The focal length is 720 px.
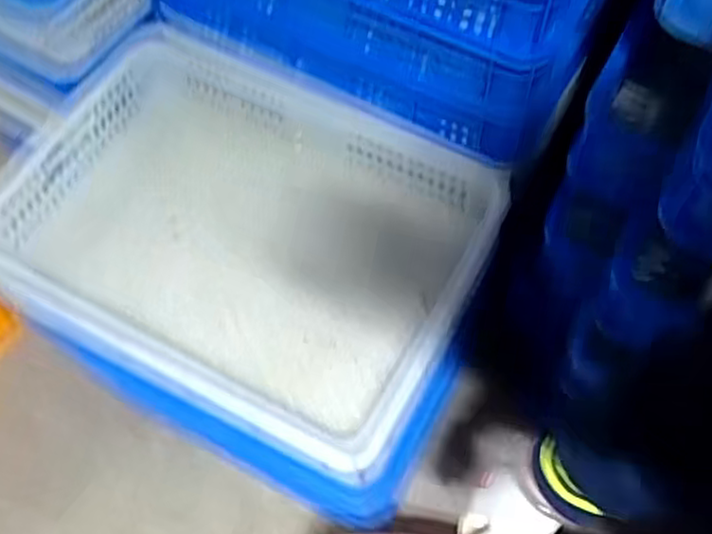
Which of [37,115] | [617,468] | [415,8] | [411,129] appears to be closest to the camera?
[617,468]

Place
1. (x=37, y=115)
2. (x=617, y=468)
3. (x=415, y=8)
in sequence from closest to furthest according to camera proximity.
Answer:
(x=617, y=468) < (x=415, y=8) < (x=37, y=115)

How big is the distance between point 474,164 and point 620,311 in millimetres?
294

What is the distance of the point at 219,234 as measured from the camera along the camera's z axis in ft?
3.267

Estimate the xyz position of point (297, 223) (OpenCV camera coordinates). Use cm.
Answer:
(-8.2, -6.1, 102.7)

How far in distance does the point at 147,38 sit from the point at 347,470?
67.1 cm

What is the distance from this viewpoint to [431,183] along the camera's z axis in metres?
0.966

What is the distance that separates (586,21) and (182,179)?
573 mm

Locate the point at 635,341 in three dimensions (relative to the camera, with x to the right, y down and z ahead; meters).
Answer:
(0.286, 0.076, 0.729)

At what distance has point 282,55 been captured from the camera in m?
0.989

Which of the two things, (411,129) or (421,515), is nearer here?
(411,129)

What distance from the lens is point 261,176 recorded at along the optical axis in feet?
3.371

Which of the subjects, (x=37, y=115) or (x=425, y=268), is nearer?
(x=425, y=268)

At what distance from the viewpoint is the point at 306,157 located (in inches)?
39.96

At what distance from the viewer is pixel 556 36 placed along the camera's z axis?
775mm

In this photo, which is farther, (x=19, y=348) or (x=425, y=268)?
(x=19, y=348)

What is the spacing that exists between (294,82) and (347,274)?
272mm

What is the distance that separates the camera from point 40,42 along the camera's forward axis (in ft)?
3.336

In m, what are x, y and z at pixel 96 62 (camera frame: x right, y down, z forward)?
(-0.366, -0.288, 1.038)

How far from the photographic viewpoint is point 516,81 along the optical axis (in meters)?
0.811

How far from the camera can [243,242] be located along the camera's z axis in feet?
3.278

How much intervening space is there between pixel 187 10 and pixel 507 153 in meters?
0.486

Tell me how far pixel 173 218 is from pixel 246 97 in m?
0.203
